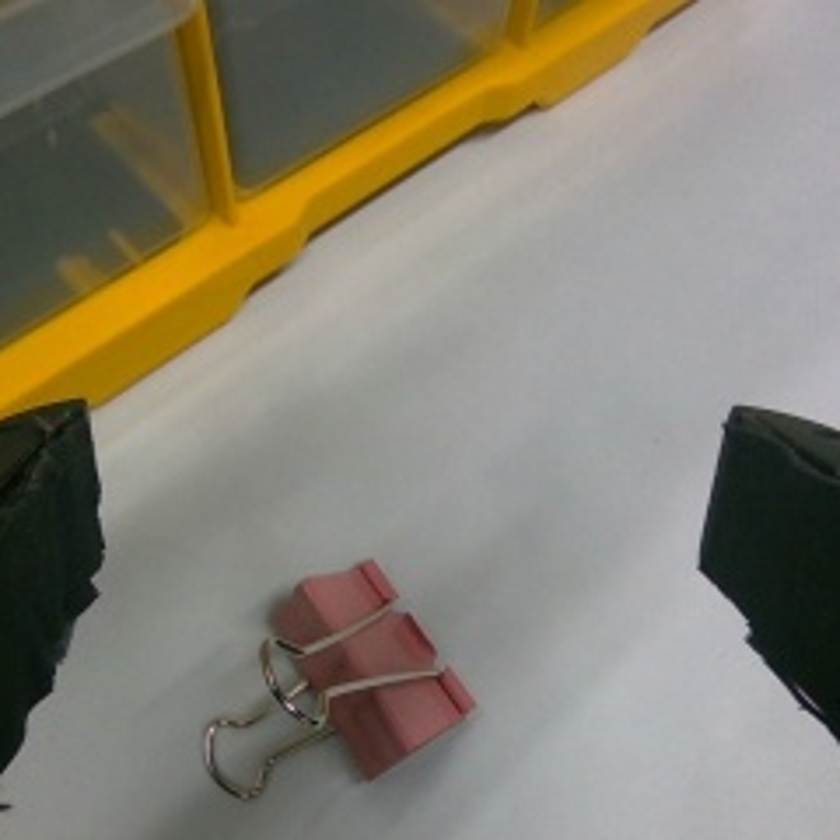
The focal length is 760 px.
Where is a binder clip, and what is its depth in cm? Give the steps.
Position in the image: (376, 694)
Opposite edges: (212, 770), (418, 625)
Size in the image = √((418 - 212)² + (770 - 625)²) = 252 px
Real size ≈ 5.6 cm
Distance from the camera = focal length · real size / size in the image = 760 · 5.6 / 252 = 16.9 cm
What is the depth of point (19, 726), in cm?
7.5
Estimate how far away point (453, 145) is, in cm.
26.4
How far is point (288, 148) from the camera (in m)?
0.213
